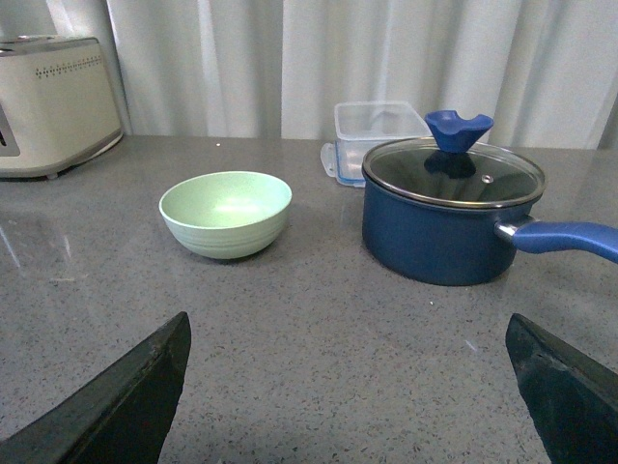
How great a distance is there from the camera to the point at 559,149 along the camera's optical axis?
710mm

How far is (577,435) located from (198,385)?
9.38 inches

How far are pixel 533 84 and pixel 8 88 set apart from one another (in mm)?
827

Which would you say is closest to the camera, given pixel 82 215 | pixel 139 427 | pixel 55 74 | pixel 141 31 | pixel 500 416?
pixel 139 427

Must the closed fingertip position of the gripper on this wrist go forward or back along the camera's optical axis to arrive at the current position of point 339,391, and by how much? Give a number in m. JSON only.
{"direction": "forward", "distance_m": 0.160}

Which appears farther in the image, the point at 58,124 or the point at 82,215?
the point at 58,124

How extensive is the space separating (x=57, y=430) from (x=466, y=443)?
0.233 meters

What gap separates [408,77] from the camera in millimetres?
680

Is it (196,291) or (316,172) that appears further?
(316,172)

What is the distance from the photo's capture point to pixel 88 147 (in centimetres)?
64.8

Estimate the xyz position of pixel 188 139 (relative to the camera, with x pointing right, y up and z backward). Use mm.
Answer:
(-243, 195, -771)

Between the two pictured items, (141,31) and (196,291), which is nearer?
(196,291)

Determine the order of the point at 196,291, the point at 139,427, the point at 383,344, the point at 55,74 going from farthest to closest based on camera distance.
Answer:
1. the point at 55,74
2. the point at 196,291
3. the point at 383,344
4. the point at 139,427

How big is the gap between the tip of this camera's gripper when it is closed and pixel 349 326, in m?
0.221

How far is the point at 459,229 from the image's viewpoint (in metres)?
0.321

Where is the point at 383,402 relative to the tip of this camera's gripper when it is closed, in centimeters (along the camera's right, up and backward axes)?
(4.1, -8.7, -15.2)

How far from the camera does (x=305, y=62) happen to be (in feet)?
2.238

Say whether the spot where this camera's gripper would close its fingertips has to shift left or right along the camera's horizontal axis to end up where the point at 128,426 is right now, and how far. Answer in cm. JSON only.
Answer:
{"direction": "left", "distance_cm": 4.2}

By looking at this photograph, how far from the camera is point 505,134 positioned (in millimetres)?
738

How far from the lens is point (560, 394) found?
8.1cm

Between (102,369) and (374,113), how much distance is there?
2.017 feet

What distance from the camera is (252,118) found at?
751 millimetres

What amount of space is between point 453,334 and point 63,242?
1.382 feet

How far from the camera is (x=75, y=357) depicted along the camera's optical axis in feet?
0.941

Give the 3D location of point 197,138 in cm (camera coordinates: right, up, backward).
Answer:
(-22.7, 19.8, -77.7)

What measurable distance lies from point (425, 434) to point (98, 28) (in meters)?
0.789

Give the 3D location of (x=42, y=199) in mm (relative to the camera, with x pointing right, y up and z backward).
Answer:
(-372, 52, -529)
